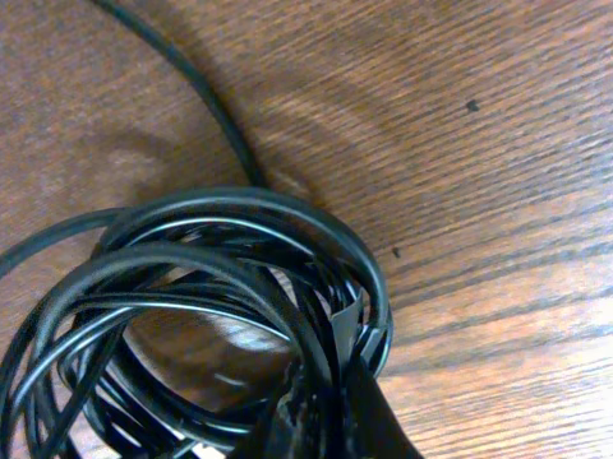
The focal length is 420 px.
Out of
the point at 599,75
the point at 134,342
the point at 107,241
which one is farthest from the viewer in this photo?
the point at 134,342

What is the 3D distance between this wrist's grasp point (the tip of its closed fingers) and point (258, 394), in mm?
39

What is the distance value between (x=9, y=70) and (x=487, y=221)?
132 millimetres

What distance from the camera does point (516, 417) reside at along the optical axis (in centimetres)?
10.9

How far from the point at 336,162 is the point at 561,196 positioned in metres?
0.054

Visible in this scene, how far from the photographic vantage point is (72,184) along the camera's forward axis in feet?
0.399

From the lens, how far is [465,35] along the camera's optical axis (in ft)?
0.293

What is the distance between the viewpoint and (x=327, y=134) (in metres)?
0.102

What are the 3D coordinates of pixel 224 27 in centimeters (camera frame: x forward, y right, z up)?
(10.1, -2.0, 4.9)

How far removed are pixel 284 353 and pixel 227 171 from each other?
0.175 ft

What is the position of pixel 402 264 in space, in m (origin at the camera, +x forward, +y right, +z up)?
(0.106, 0.025, -0.009)

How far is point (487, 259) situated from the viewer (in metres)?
0.100

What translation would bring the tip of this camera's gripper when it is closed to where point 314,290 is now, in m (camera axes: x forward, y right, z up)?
(0.007, -0.004, 0.019)

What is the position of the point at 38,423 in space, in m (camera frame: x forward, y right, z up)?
(0.122, -0.075, -0.055)

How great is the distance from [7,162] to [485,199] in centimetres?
13.2

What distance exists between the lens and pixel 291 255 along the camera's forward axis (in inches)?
4.03

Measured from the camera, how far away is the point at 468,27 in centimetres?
8.9

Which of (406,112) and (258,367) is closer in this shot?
(406,112)

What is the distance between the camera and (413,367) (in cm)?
11.2

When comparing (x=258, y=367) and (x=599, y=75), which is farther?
(x=258, y=367)

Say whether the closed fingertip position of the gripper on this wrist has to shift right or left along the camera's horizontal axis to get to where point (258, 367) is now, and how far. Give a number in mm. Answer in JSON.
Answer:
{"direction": "left", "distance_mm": 20}

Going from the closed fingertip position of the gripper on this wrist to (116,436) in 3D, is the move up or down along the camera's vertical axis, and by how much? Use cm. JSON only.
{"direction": "down", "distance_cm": 2.7}

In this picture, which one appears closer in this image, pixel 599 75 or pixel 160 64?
pixel 599 75

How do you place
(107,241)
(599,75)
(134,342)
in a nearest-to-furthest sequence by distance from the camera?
(599,75), (107,241), (134,342)

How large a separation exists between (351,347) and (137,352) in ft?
0.237

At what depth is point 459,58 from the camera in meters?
0.091

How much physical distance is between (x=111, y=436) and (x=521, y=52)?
0.148 m
